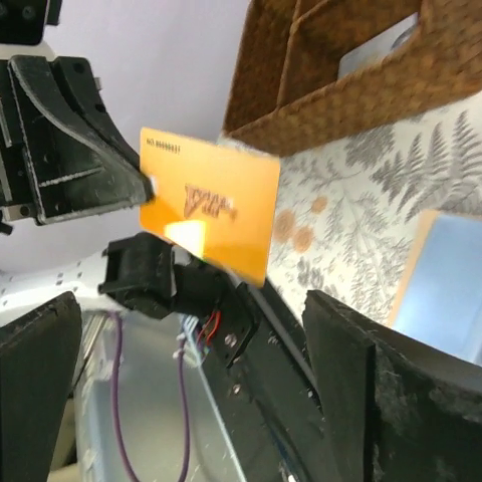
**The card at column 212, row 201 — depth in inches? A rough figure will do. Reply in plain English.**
I'd estimate 8 inches.

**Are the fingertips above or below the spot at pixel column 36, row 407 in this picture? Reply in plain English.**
The fingertips appear above the spot at pixel column 36, row 407 in the picture.

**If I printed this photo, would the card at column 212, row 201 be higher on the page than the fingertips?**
Yes.

